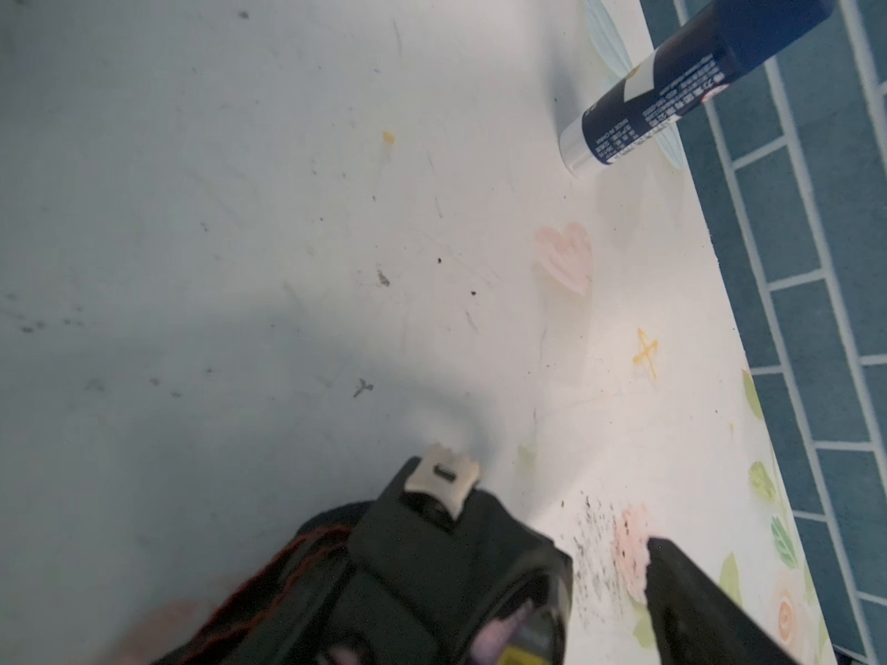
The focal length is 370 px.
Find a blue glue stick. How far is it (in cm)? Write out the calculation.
Position in the image: (737, 33)
Opposite edges: (669, 39), (711, 98)
Size in the image = sqrt((711 - 669)^2 + (98 - 39)^2) = 72 px
True size ≈ 2.5 cm
Distance = focal length * true size / size in the image = 370 * 2.5 / 72 = 12.8 cm
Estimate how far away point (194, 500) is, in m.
0.084
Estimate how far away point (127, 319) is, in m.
0.082
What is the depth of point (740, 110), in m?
0.284
